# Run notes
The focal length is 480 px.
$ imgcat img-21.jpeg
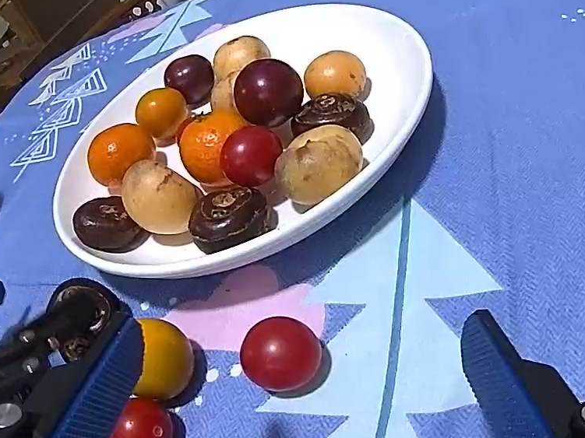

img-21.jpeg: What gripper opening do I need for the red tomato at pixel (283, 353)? 3.1cm
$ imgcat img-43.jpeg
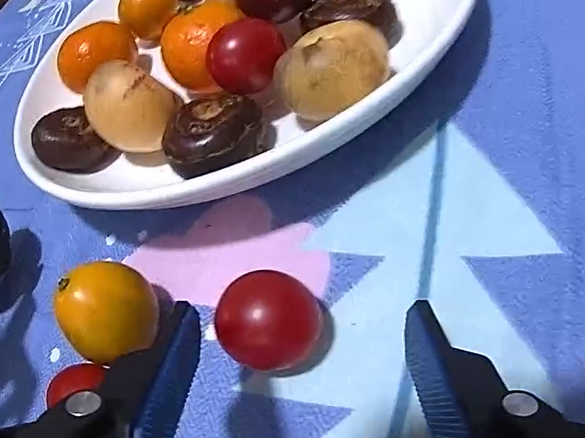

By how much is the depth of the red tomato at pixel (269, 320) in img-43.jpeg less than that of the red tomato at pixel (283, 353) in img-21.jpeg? 4.4cm
